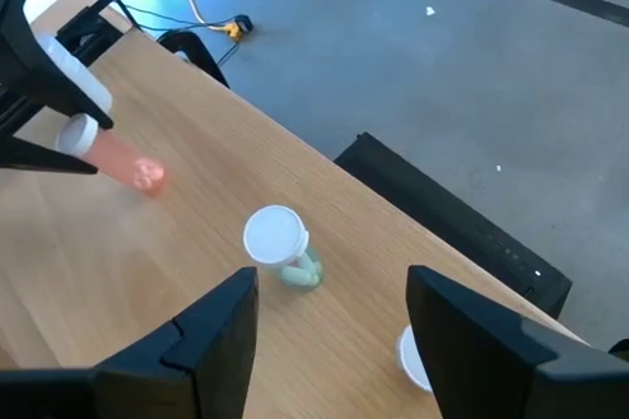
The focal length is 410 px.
<question>Is the pink bottle narrower than a width of 0.04 m?</question>
<answer>yes</answer>
<question>To bring the white cap at pixel (275, 234) to the pink bottle, should the robot move it toward the left or the right side of the image?</question>
<answer>left</answer>
<question>Which way does the white cap at pixel (275, 234) have to go in the picture to reach the pink bottle? Up or down?</question>
<answer>up</answer>
<question>width of the white cap at pixel (275, 234) more than 0.04 m?</question>
<answer>no</answer>
